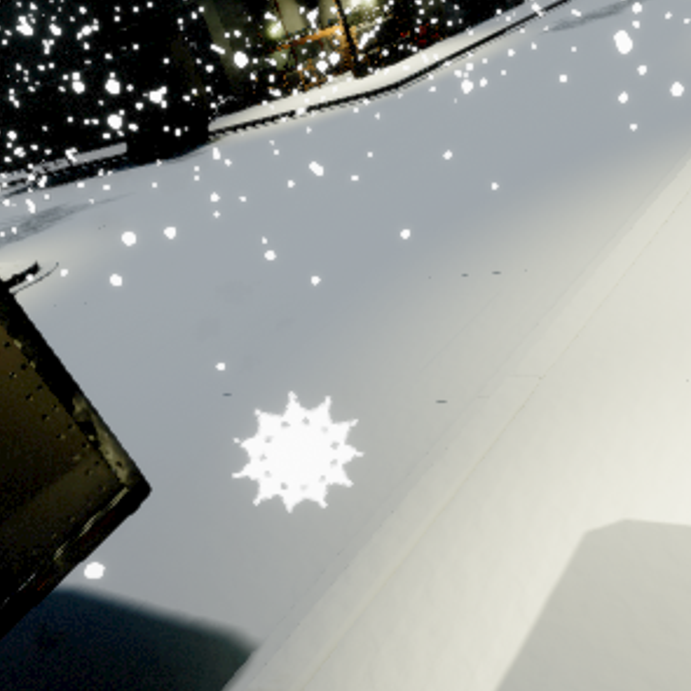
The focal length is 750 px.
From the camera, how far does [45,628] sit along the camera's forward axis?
6014 millimetres

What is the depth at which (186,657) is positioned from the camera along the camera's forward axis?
16.6ft

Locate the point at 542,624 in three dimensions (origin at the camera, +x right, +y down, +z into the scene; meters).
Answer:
(1.06, 1.51, 3.76)

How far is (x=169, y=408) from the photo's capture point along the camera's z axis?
9304mm

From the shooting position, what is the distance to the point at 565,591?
3920 mm

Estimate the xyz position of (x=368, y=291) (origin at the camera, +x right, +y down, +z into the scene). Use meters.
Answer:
(0.38, -0.67, 10.70)

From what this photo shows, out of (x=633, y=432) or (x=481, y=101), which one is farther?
(x=481, y=101)

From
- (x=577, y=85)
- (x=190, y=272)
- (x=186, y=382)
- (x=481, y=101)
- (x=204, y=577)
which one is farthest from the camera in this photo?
(x=481, y=101)

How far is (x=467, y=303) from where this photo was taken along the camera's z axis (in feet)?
29.7

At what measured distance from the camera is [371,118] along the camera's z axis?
2618 cm

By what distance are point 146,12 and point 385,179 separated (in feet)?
98.5

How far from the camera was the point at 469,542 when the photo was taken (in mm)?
4612

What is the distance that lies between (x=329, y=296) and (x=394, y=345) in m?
2.62

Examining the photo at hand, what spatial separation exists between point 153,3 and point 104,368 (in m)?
34.8

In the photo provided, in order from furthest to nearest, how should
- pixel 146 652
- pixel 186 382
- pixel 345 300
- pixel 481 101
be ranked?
pixel 481 101, pixel 345 300, pixel 186 382, pixel 146 652

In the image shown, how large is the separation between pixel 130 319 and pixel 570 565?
10.8m

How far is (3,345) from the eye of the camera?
3.76 m

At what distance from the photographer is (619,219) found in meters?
9.90

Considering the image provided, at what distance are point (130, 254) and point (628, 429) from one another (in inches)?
610

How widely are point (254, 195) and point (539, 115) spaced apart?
7.34m

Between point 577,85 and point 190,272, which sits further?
point 577,85

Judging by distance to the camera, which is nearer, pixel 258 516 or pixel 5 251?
pixel 258 516

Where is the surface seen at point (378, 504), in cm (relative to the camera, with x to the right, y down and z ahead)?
(27, 129, 588)
